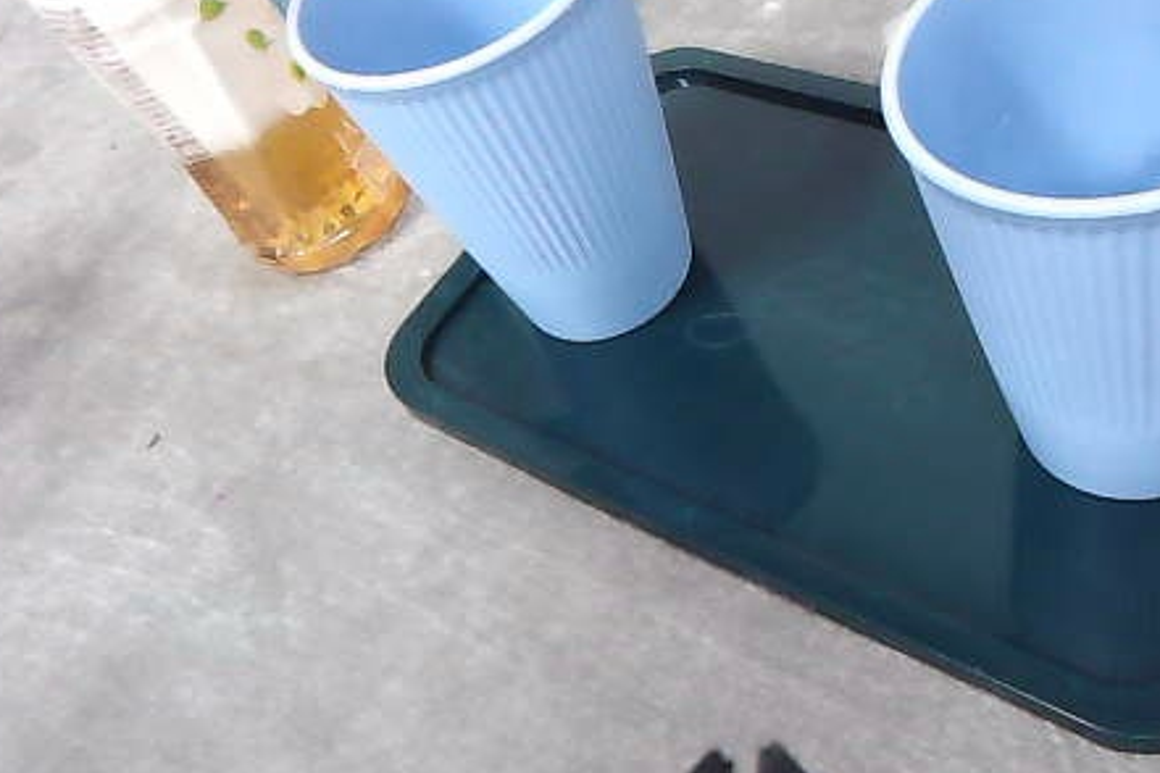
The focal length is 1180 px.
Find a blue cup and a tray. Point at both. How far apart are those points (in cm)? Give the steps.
Blue cup: pixel (464, 14), depth: about 32.0 cm
Tray: pixel (803, 427), depth: about 31.7 cm
Difference in the image plane: about 14.4 cm
Depth difference = 32.0 - 31.7 = 0.3 cm
Total distance = sqrt(difference in the image plane^2 + depth difference^2) = sqrt(14.4^2 + 0.3^2) = 14.4 cm
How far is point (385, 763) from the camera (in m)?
0.302
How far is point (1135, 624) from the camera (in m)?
0.262
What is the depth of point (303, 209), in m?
0.393
